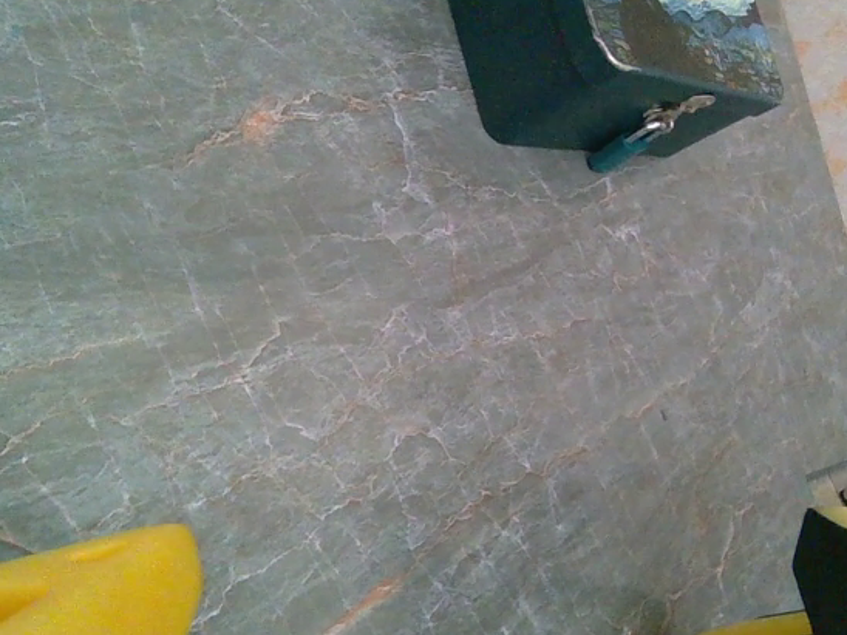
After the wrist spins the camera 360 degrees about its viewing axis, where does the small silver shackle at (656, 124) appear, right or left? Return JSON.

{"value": "right"}

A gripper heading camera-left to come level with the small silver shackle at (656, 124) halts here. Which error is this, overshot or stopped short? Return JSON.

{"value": "overshot"}

